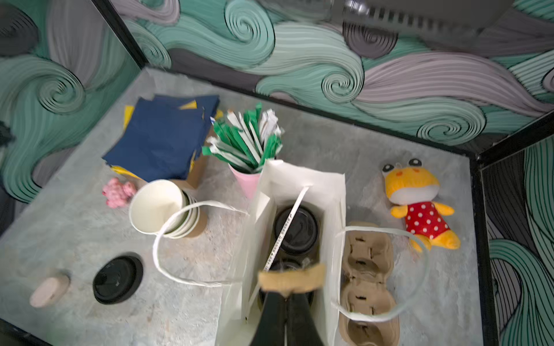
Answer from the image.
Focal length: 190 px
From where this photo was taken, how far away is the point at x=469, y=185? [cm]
about 53.6 cm
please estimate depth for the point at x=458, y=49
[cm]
about 40.9 cm
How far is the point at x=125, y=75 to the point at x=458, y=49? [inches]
about 38.8 in
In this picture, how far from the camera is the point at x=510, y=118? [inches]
about 19.2 in
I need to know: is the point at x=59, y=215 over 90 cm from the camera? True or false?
false
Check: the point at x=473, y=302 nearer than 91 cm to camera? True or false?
true
